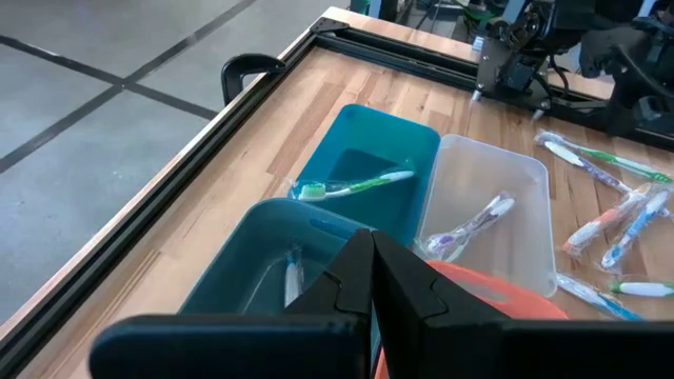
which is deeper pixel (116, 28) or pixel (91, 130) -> pixel (116, 28)
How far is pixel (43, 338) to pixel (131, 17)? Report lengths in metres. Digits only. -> 2.76
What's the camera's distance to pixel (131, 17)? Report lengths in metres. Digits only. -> 2.36
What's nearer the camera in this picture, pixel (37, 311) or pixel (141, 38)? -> pixel (37, 311)
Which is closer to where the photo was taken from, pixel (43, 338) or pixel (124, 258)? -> pixel (43, 338)
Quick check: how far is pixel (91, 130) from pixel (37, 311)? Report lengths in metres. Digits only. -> 1.66
